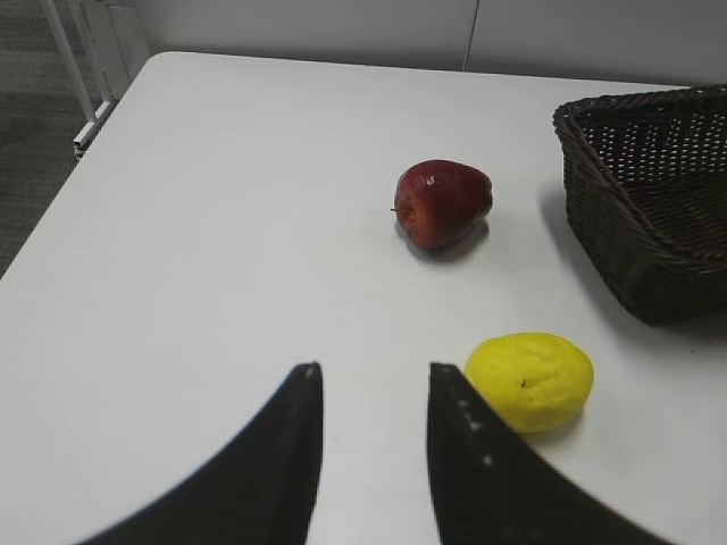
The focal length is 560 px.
Q1. Report the depth value at the lemon at 531,380.
A1. 330 millimetres

Q2. what is distance between the spot at pixel 278,130 and the lemon at 531,380
A2. 379 millimetres

Q3. Identify the one closer to the camera: the spot at pixel 41,194 or the spot at pixel 560,319.
A3. the spot at pixel 560,319

Q4. I need to know which is nearer the camera, the spot at pixel 278,130 or the spot at pixel 514,239.
A4. the spot at pixel 514,239

